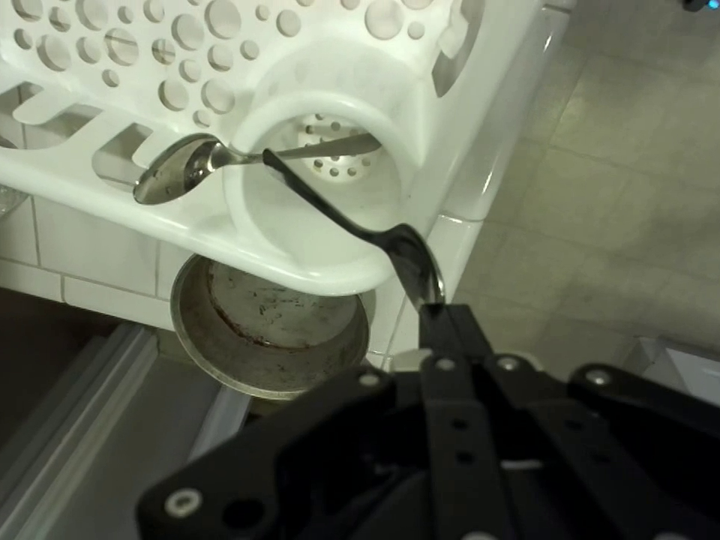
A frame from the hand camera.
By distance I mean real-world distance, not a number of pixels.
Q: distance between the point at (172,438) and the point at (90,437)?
approximately 218 mm
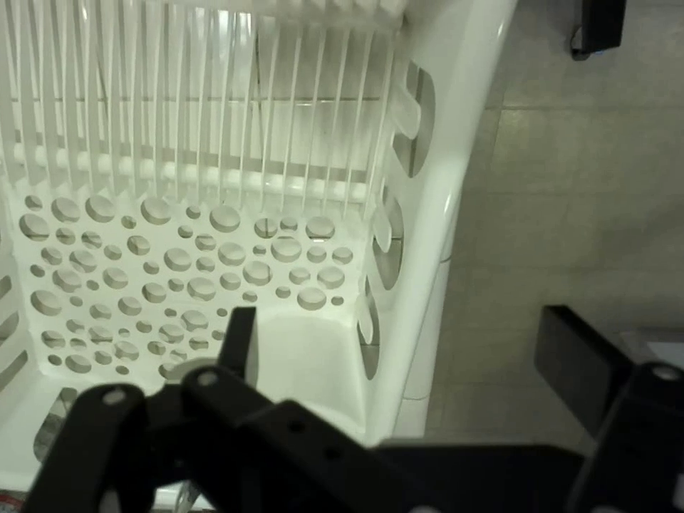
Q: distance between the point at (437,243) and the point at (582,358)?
approximately 168 mm
